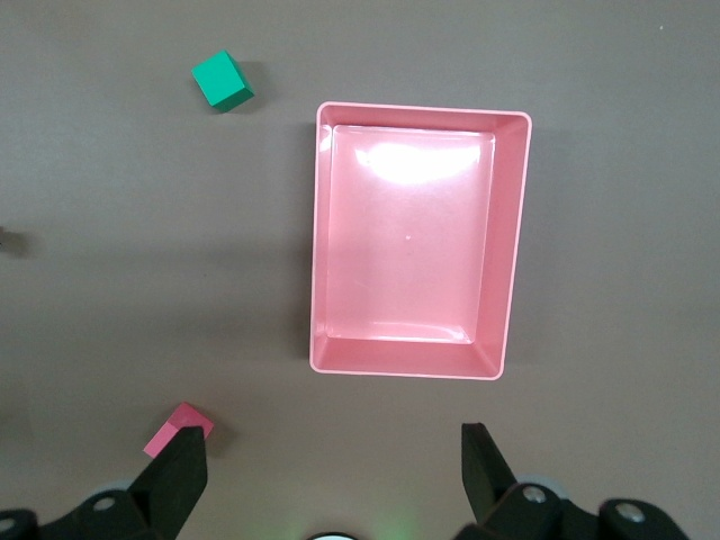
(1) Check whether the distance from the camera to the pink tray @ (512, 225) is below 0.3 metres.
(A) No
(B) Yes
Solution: (A)
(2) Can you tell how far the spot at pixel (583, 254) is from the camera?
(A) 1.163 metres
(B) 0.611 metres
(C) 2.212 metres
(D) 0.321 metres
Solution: (B)
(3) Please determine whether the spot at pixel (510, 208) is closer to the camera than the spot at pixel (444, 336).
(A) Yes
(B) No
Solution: (A)
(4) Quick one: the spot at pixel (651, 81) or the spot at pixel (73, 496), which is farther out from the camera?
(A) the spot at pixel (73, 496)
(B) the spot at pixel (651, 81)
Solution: (A)
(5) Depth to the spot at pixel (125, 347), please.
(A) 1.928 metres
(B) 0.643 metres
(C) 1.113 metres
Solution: (B)
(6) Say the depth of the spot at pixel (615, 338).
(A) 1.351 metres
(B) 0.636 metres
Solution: (B)
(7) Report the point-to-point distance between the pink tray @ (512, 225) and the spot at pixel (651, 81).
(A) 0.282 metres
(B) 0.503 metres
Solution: (A)
